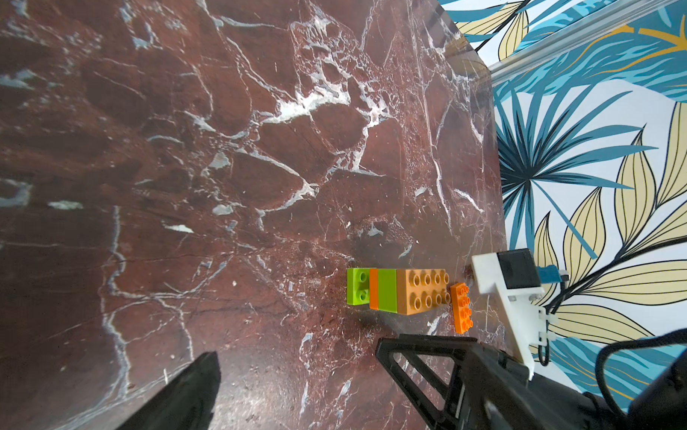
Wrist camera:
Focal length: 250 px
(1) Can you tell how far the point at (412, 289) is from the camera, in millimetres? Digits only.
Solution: 198
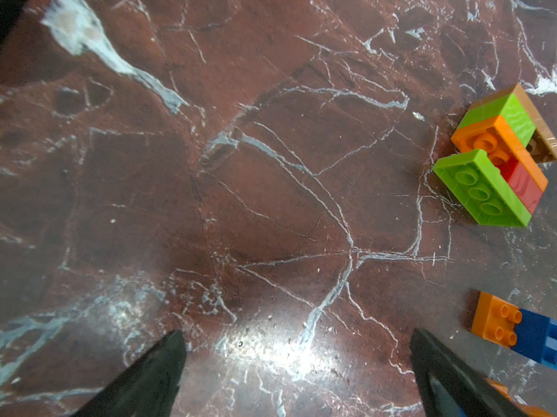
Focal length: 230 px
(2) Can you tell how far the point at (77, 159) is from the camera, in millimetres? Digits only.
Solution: 117
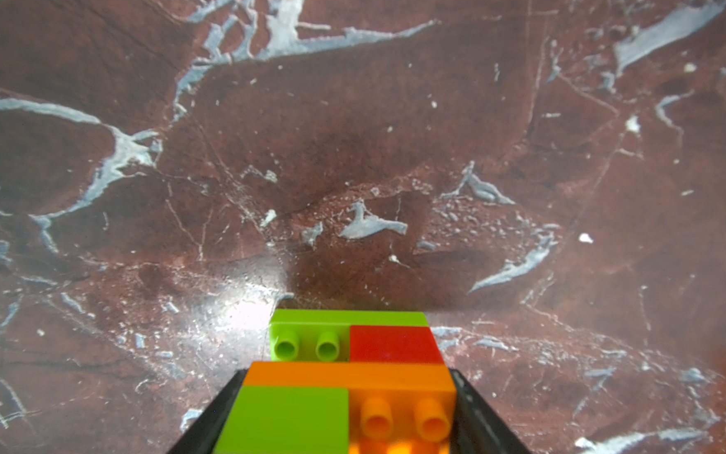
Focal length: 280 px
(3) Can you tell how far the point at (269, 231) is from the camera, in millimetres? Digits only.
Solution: 108
